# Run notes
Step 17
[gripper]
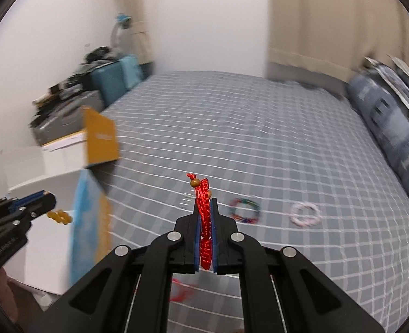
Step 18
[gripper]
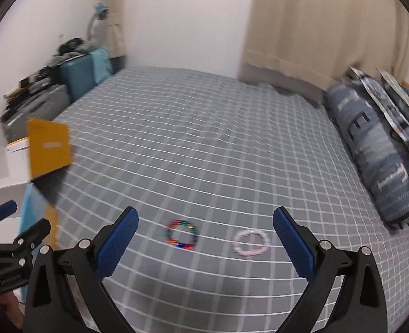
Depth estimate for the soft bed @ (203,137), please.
22.0 in.
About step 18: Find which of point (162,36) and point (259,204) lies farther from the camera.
Point (162,36).
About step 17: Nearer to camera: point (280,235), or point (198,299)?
Point (198,299).
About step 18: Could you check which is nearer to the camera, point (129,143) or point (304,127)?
Point (129,143).
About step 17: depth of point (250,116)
26.1 in.
